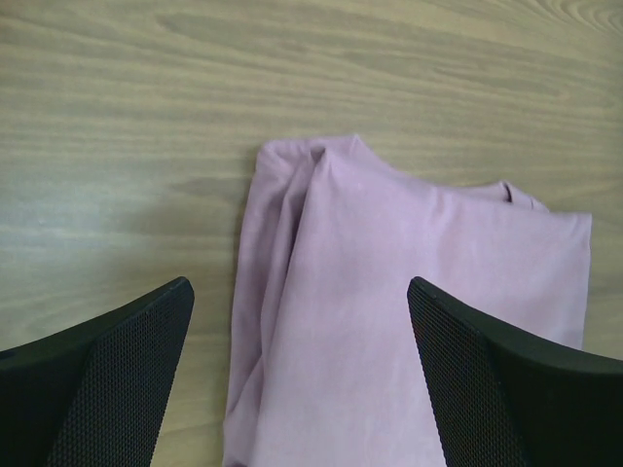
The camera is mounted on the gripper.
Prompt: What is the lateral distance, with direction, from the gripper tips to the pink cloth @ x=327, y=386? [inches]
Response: right by 0.6 in

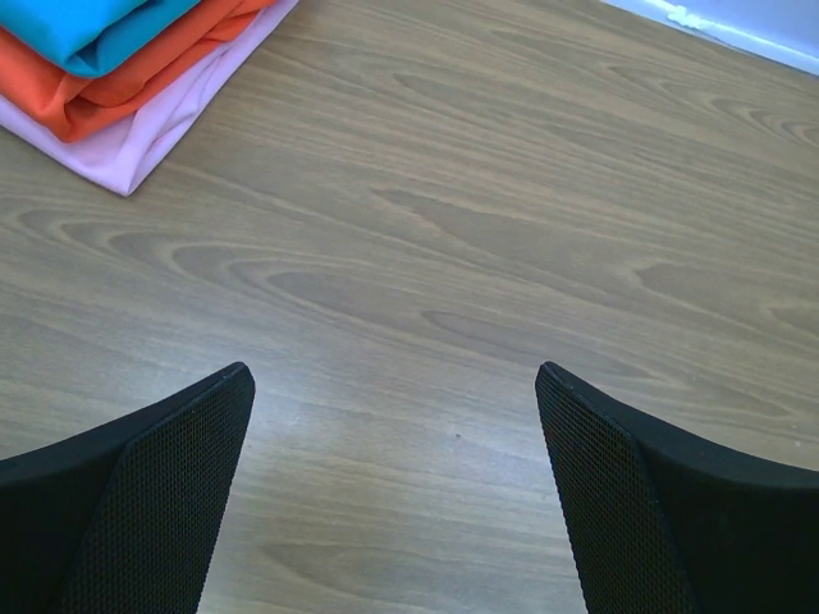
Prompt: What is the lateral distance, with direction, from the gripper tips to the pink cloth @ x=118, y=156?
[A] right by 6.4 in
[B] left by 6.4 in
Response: B

